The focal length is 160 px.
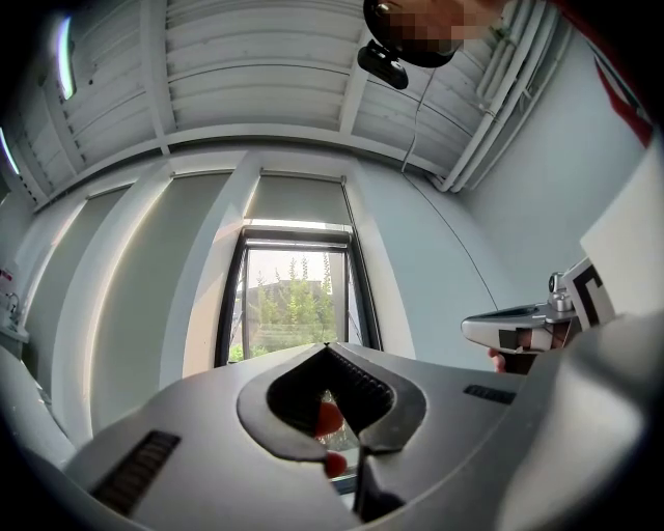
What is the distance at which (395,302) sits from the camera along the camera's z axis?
0.626 m

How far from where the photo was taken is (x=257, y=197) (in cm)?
103.6

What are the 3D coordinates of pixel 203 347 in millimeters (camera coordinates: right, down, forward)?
(-467, 304, 445)

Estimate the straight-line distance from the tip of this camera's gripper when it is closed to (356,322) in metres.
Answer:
0.883

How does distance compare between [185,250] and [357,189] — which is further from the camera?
[357,189]

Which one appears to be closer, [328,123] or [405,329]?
[405,329]

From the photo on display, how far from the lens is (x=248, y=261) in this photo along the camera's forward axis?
0.951 m

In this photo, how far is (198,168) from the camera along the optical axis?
101.7 cm

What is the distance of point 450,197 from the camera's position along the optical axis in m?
1.492

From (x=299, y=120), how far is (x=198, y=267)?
1.421m

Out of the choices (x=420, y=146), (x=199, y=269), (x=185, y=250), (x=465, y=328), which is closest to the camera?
(x=465, y=328)

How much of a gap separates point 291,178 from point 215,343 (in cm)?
130.3

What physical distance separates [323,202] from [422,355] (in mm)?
1120

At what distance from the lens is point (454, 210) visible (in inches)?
51.34

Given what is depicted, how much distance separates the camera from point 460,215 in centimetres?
128.0

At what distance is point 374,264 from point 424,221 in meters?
0.536

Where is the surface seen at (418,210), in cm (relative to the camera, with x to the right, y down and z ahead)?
(65.4, -41.5, 104.8)

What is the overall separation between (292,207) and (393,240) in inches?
27.88

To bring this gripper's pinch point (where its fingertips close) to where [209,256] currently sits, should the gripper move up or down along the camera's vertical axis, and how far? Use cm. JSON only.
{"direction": "up", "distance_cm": 8.7}

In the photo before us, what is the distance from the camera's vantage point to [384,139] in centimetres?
127.6

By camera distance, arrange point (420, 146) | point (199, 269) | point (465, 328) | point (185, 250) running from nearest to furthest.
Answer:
point (465, 328) → point (199, 269) → point (185, 250) → point (420, 146)

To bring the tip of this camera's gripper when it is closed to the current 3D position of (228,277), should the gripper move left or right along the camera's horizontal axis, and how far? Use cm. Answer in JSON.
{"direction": "left", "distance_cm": 53.4}

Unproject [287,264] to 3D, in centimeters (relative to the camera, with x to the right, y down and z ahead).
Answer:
(-28.7, -0.4, 102.6)

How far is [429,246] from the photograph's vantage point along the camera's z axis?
0.828m

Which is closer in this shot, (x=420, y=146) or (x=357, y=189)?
(x=357, y=189)

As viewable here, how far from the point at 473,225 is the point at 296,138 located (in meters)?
1.929

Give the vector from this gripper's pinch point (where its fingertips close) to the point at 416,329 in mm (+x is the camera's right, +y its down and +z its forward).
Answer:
(320, 192, 426)
